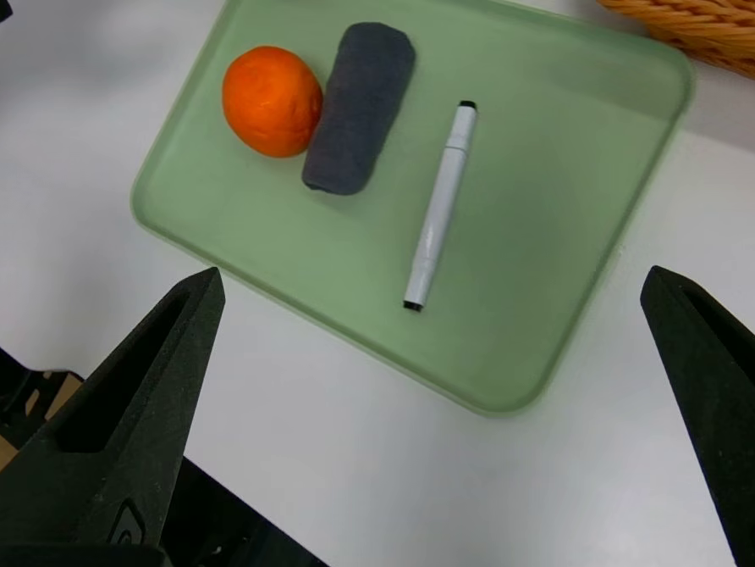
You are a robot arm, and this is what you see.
Is the orange seen at column 272, row 94 skinnier than 5in?
(A) No
(B) Yes
Answer: B
For the tray seen at column 576, row 87 to end up at the dark grey cloth seen at column 377, row 56, does it shift right or left?
(A) left
(B) right
Answer: A
To bring the orange seen at column 272, row 94 to the tray seen at column 576, row 87, is the motion to the right or to the left in the image?
(A) left
(B) right
Answer: B
